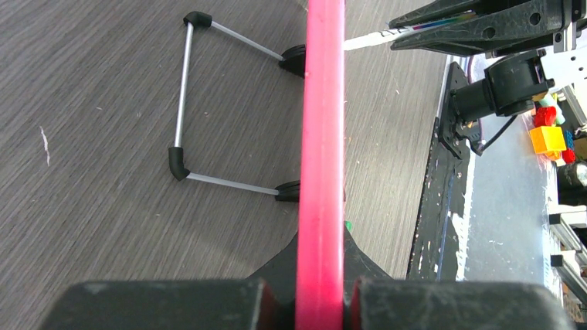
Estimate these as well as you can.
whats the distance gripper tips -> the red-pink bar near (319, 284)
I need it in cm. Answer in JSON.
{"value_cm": 9.3}
